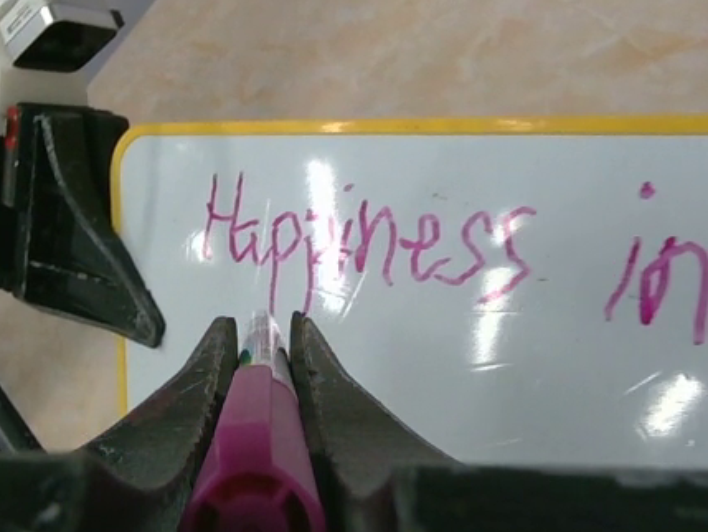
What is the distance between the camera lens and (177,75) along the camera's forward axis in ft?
2.127

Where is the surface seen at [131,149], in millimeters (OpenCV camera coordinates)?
(-109, -57, 304)

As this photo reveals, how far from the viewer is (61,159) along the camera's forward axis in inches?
11.77

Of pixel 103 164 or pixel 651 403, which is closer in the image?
pixel 651 403

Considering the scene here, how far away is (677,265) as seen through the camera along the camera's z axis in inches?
7.58

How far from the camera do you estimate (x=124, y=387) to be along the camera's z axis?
32.9 cm

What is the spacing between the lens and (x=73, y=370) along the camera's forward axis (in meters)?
0.512

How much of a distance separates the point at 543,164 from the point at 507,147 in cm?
1.3

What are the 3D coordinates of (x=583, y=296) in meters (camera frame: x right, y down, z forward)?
(0.070, 0.009, 0.207)

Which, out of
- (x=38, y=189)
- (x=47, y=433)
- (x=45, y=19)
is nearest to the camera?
(x=45, y=19)

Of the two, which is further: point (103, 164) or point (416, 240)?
point (103, 164)

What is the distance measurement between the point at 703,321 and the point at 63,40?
288 millimetres

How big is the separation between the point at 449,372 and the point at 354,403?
0.462ft

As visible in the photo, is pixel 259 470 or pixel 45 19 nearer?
pixel 259 470

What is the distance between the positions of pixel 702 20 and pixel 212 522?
44.6 cm

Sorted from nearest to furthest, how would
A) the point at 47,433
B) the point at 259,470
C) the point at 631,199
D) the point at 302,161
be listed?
the point at 259,470 < the point at 631,199 < the point at 302,161 < the point at 47,433

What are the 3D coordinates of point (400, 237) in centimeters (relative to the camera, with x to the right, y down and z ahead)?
(1.6, -1.1, 23.7)

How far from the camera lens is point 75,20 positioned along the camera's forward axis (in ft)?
0.943

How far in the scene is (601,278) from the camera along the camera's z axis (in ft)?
0.668

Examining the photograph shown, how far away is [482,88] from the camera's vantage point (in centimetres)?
46.3

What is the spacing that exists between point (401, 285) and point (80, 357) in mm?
373

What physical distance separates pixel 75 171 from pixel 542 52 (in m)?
0.322

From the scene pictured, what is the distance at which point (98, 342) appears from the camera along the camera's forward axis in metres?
0.513
